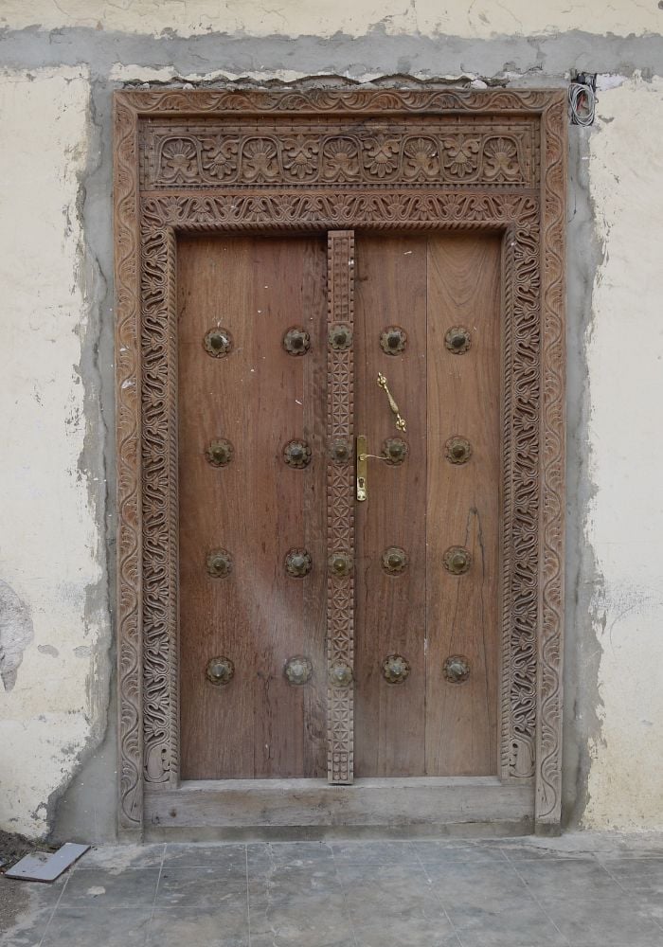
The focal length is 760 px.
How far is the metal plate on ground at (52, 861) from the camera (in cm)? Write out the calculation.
Opposite edges: (4, 873), (90, 848)
Real size ≈ 27.2 cm
Apparent size = √((90 - 4)² + (873 - 848)²) = 90 px
Distance from the camera = focal length × real size / apparent size = 760 × 27.2 / 90 = 229.7 cm
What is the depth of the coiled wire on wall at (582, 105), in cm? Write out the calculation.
Opposite edges: (582, 83), (582, 127)
Real size ≈ 14.2 cm
Apparent size = 127 - 83 = 44 px
Distance from the camera = focal length × real size / apparent size = 760 × 14.2 / 44 = 245.3 cm
